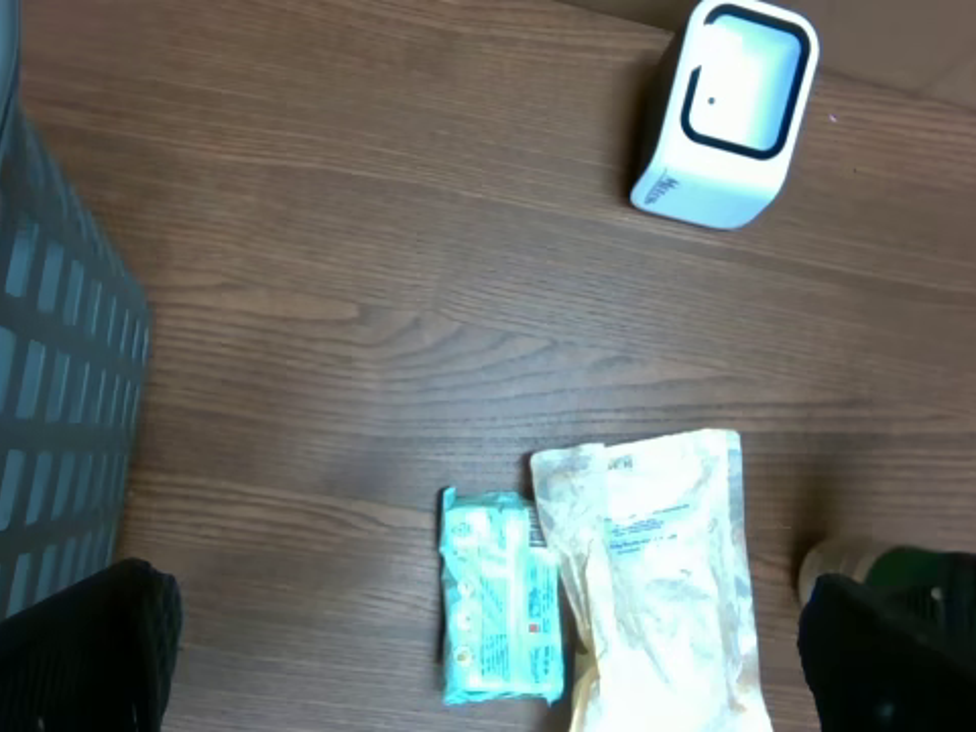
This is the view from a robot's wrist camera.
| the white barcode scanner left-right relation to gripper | right |
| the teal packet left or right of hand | right |
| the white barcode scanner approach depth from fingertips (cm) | 38 |
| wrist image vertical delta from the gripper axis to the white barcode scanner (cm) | 6 up |
